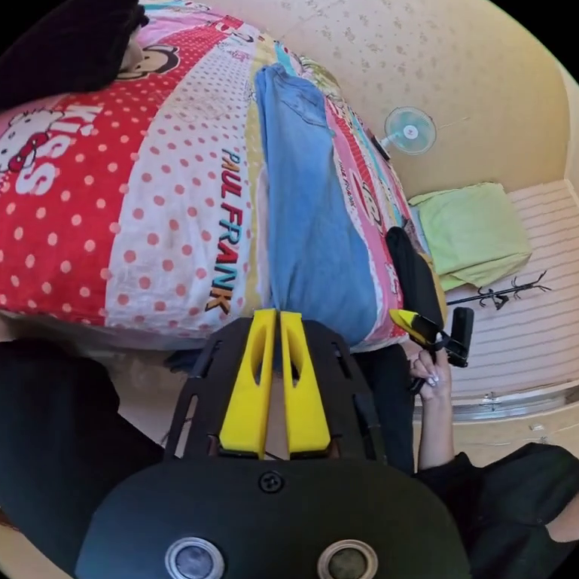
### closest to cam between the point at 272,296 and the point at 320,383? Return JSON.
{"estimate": "point at 320,383"}

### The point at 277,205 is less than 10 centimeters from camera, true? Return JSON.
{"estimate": false}

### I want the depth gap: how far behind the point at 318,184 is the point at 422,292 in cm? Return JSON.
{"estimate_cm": 30.8}

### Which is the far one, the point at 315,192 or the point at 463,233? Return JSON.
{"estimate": "point at 463,233"}

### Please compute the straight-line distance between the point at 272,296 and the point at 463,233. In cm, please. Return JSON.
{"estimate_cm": 261.7}

